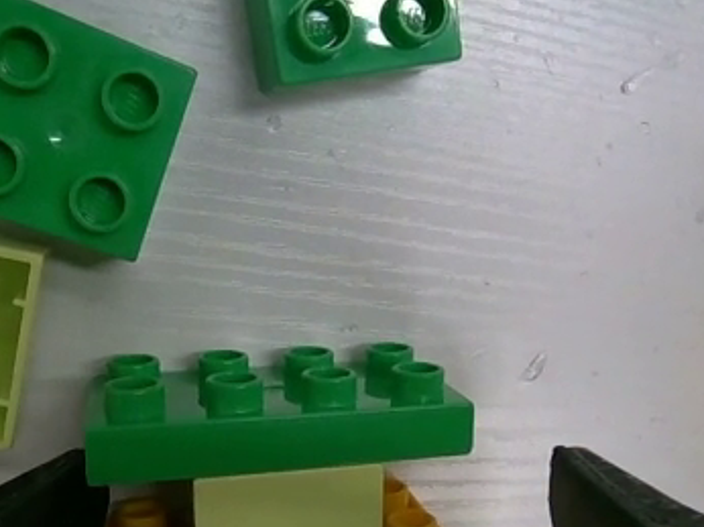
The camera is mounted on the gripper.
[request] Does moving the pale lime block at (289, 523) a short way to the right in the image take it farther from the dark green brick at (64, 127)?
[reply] yes
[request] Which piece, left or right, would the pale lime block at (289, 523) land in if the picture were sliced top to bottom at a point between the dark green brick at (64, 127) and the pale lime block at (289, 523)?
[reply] right
